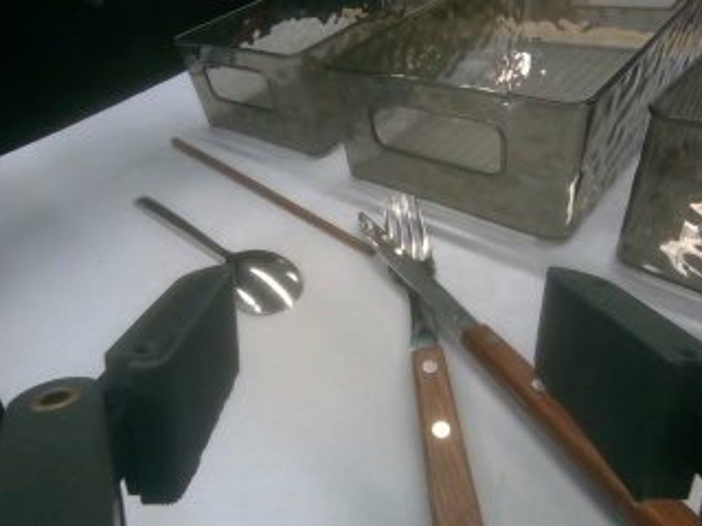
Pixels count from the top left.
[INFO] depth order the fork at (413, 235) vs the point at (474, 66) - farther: point at (474, 66)
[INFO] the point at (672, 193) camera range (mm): 188
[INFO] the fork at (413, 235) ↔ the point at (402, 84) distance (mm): 81
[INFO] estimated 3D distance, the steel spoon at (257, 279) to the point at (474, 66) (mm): 277
